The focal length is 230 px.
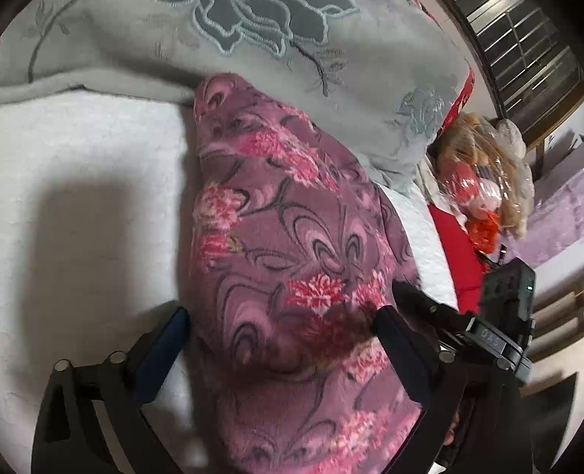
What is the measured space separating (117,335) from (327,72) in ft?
0.889

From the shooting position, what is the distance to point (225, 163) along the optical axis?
126 millimetres

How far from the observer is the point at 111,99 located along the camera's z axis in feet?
0.462

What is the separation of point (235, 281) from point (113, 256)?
0.075 m

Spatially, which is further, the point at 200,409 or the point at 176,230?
the point at 176,230

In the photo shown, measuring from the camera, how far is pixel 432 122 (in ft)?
0.940

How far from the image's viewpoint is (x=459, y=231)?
24.72 inches

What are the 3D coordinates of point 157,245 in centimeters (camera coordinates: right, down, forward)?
(-7.9, 0.5, 12.2)

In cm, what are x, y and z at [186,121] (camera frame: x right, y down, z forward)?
(-9.7, -10.8, 18.1)

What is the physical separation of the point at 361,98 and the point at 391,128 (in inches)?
2.82

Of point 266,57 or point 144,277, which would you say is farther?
point 266,57

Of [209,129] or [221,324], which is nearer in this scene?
[221,324]

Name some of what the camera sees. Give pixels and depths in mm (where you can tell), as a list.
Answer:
- white quilted bed (86,165)
- grey embroidered blanket (256,44): 152 mm

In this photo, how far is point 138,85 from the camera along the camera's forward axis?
14.7cm

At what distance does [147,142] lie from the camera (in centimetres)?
14.9

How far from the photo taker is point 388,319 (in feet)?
0.333

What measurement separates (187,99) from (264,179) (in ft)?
0.460

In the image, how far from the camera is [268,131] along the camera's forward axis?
0.459 ft
